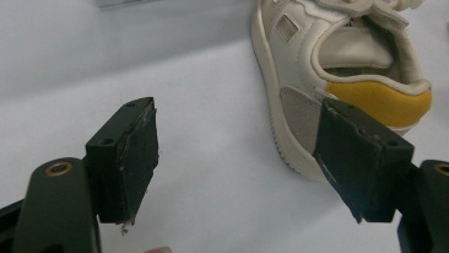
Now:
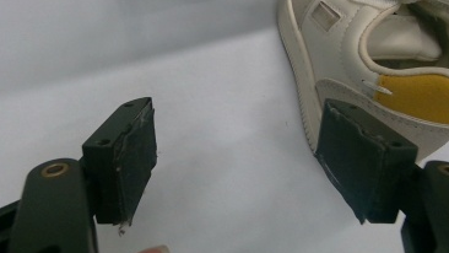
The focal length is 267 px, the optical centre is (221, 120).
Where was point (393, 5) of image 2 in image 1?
[342, 19]
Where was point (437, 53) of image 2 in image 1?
[389, 61]
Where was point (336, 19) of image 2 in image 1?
[295, 31]
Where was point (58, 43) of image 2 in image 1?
[41, 56]
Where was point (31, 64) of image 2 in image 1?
[14, 76]
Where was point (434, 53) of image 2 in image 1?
[386, 61]
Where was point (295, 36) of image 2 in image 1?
[263, 46]
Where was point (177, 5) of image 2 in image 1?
[155, 19]
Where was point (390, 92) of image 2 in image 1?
[336, 98]
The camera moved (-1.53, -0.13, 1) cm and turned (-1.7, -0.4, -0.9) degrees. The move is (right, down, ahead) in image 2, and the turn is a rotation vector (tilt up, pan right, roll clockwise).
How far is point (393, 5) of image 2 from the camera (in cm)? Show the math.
In image 1: (342, 19)
Lens distortion: small
Corrected for the turn = (342, 19) rotated by (1.7, 0.4, 0.9) degrees = (347, 11)
Shift in x = 347 - 393 = -46 px
Pixels from centre = 347 - 221 = 126 px
Depth = (focal length × move right - pixels from centre × move ahead) / shift = (267 × (-1.53) - 126 × 1) / (-46) = (-408.51 - 126) / (-46) = -534.51 / (-46) = 11.6 cm
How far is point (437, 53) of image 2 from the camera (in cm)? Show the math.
In image 1: (389, 61)
Lens distortion: small
Corrected for the turn = (389, 61) rotated by (1.7, 0.4, 0.9) degrees = (394, 55)
Shift in x = 394 - 437 = -43 px
Pixels from centre = 394 - 221 = 173 px
Depth = (focal length × move right - pixels from centre × move ahead) / shift = (267 × (-1.53) - 173 × 1) / (-43) = (-408.51 - 173) / (-43) = -581.51 / (-43) = 13.5 cm
